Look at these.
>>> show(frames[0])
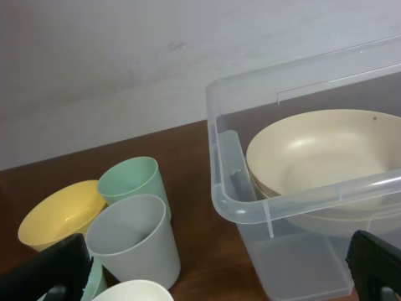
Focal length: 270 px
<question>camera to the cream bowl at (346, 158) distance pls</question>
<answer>33.8 cm</answer>
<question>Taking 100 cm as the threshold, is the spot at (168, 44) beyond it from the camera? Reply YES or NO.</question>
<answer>NO</answer>
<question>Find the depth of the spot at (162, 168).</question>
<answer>49.8 cm</answer>
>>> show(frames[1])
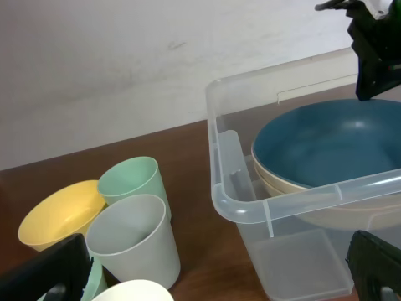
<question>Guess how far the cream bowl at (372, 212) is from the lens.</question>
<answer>17.6 cm</answer>
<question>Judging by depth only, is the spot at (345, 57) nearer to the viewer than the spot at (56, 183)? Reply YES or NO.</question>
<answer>YES</answer>
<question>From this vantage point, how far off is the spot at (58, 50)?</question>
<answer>56.1 cm</answer>
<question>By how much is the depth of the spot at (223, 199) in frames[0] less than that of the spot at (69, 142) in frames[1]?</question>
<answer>47.2 cm</answer>
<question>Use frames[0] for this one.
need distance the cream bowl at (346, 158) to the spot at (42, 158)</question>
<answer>66.3 cm</answer>
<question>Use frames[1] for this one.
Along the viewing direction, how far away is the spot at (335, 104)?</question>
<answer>35.8 cm</answer>
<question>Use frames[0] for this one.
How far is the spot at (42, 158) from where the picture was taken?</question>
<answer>68.1 cm</answer>
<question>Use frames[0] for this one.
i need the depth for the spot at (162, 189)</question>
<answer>33.8 cm</answer>
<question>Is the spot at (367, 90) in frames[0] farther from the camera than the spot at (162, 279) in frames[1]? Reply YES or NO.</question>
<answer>YES</answer>
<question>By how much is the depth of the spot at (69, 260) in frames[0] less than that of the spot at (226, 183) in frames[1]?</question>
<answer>11.8 cm</answer>
